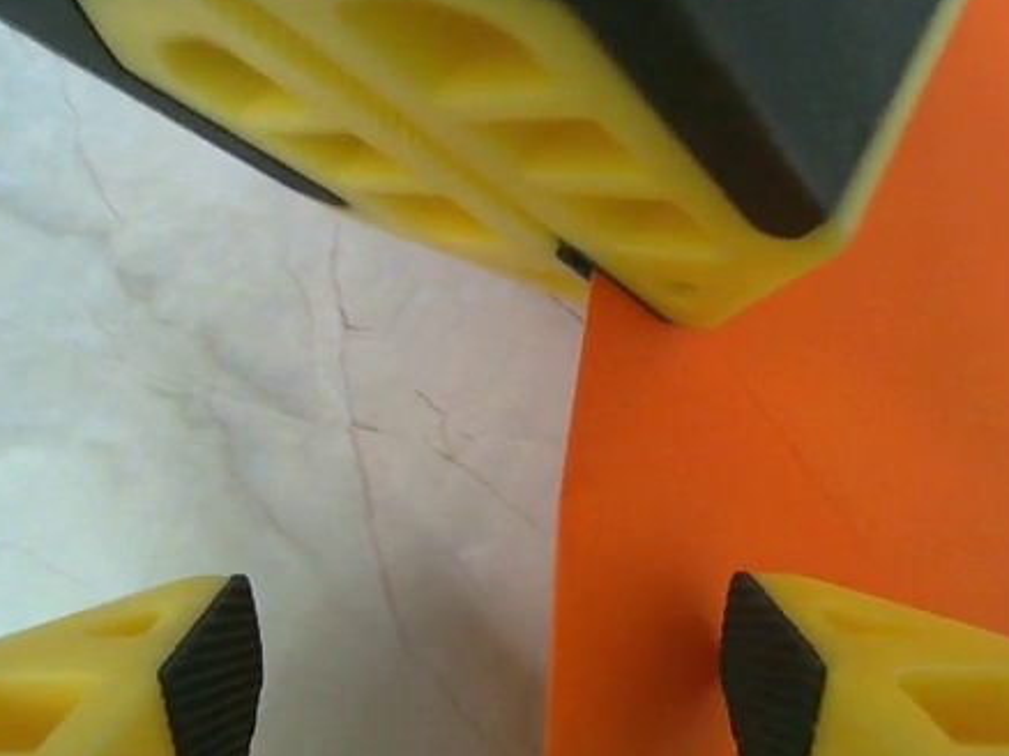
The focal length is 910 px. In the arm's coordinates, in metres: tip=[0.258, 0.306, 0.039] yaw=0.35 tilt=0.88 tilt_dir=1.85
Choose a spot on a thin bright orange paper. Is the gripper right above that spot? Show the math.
Thin bright orange paper: pixel (941, 427)
Spot straight below the gripper: (472, 637)
Error right in the picture: about 0.068 m
Error up in the picture: about 0.028 m
Picture right, in the arm's axes = (cos(yaw), sin(yaw)) = (cos(0.35), sin(0.35)) = (0.939, 0.343)
Picture up, in the arm's axes = (-sin(yaw), cos(yaw)) = (-0.343, 0.939)
Move = error right * picture right + error up * picture up = 0.068 * (0.939, 0.343) + 0.028 * (-0.343, 0.939) = (0.054, 0.050) m
New position = tip + move = (0.258, 0.306) + (0.054, 0.050) = (0.312, 0.356) m
Distance to move = sqrt(0.054^2 + 0.050^2) = 0.074 m
Lined up (within 0.02 m)? 0.074 >= 0.02, so no
